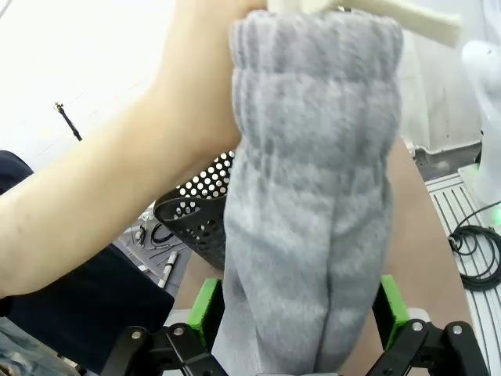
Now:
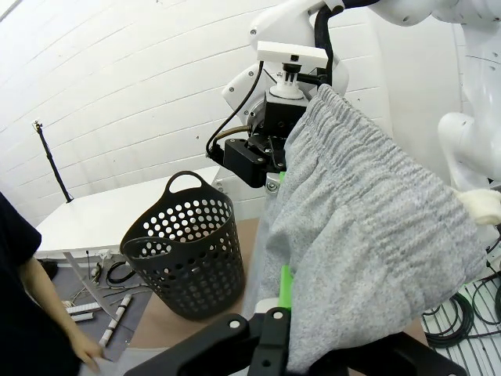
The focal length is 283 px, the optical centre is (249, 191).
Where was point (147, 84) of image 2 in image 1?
[162, 44]
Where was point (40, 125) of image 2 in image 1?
[61, 105]
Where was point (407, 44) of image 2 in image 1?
out of view
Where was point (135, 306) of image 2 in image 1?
[181, 262]
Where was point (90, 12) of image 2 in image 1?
out of view
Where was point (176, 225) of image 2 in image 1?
[207, 181]
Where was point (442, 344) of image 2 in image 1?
[479, 287]
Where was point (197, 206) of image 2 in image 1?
[225, 158]
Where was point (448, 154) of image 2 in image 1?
[476, 85]
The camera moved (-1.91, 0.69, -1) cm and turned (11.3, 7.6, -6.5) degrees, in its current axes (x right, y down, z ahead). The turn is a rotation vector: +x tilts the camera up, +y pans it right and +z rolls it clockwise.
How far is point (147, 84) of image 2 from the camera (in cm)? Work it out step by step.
In image 1: (162, 44)
Lens distortion: too large to triangulate
Estimated depth: about 166.3 cm
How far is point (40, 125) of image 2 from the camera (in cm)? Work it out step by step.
In image 1: (61, 105)
Lens distortion: too large to triangulate
Estimated depth: about 145.1 cm
